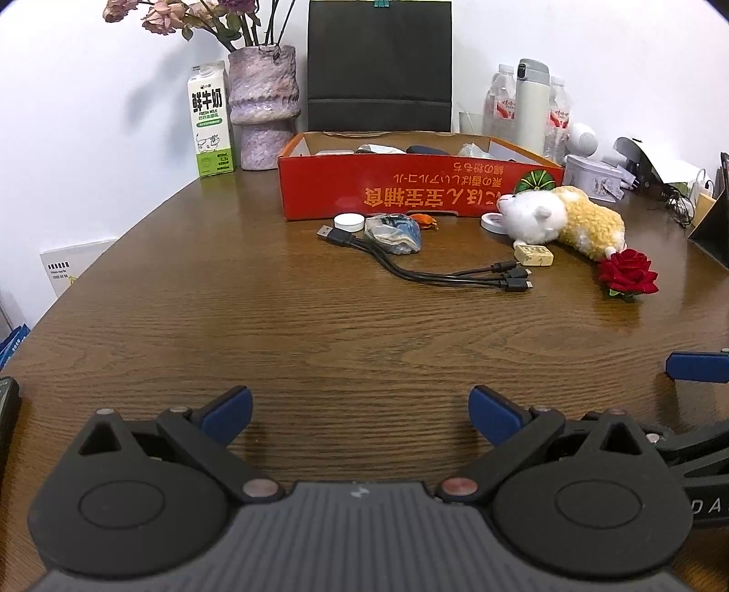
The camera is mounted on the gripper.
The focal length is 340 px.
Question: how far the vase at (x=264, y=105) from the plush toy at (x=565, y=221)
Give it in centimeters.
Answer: about 49.9cm

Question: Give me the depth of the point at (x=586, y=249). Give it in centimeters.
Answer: about 27.5cm

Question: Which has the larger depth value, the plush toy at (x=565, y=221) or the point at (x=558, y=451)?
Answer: the plush toy at (x=565, y=221)

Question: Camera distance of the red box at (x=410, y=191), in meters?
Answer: about 0.340m

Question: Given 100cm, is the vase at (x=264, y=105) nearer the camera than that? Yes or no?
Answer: yes

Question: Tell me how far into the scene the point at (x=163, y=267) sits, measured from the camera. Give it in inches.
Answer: about 11.2in

